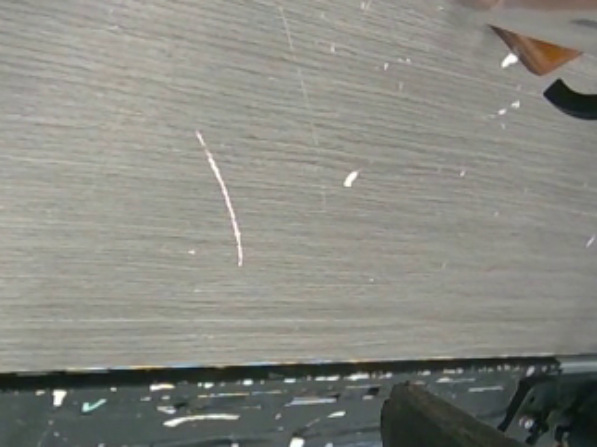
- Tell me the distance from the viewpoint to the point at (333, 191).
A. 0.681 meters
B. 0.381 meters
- B. 0.381 meters
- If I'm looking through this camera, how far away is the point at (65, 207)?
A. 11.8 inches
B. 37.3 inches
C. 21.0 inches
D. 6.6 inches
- A. 11.8 inches
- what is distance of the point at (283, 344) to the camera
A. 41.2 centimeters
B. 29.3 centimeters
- A. 41.2 centimeters
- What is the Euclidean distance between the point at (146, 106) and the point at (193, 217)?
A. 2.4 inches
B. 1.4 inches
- A. 2.4 inches
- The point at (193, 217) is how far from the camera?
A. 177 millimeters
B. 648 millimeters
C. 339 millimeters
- C. 339 millimeters
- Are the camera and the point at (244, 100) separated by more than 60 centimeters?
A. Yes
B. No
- B. No
